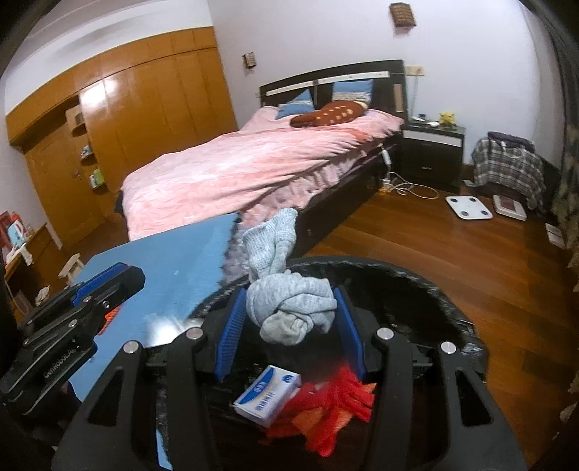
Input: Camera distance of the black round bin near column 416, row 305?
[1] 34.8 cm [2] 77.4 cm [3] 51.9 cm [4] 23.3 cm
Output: 4
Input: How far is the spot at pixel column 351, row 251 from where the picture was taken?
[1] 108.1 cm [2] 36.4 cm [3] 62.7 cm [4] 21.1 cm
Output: 1
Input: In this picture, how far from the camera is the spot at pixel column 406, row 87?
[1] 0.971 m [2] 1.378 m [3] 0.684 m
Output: 2
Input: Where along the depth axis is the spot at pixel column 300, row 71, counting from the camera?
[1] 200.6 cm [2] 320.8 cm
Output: 1
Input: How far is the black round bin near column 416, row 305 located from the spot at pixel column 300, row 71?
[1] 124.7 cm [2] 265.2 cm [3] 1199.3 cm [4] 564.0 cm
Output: 2
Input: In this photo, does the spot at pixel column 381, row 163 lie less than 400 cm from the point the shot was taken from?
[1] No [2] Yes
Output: 2
